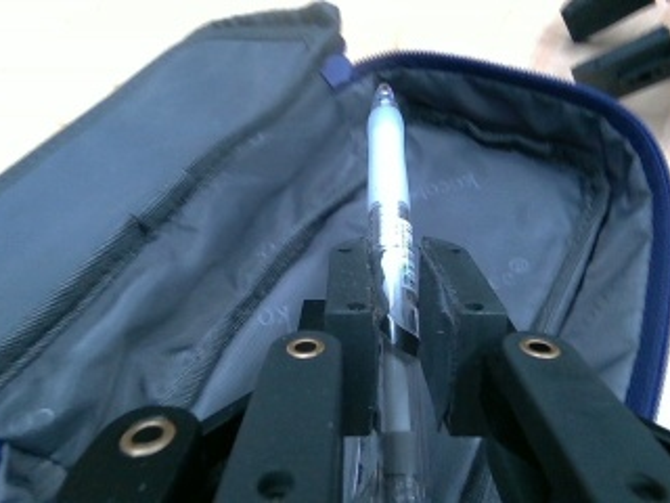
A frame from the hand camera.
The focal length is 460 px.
The point at (442, 204) and the pen at (388, 198): which of them is farther from the lens? -> I'd go with the point at (442, 204).
please estimate depth for the point at (444, 118) -> Estimated at 7.7 inches.
From where this photo was taken, how far away is the point at (365, 124)? -> 7.6 inches.
Is the point at (216, 143) more in the foreground than the point at (453, 302)? (Y/N) -> N
what is distance between the point at (34, 455) and the pen at (388, 198) -> I get 4.5 inches.
Length of the straight line joining the point at (442, 204) and the point at (444, 118)? -> About 1.7 inches.
